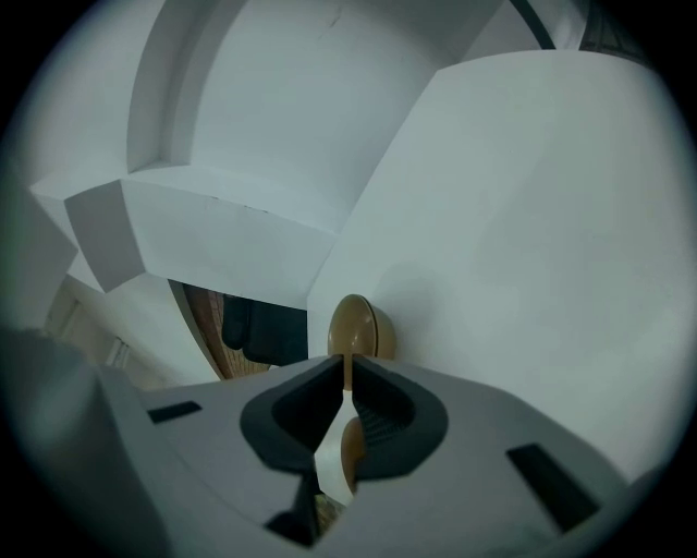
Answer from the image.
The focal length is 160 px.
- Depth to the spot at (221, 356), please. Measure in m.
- About 1.366 m.
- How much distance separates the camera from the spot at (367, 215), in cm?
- About 33.9 cm.
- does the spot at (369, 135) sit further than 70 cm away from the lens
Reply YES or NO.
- NO.
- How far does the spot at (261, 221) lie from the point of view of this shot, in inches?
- About 15.7 in.
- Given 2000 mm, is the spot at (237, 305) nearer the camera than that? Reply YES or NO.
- YES.
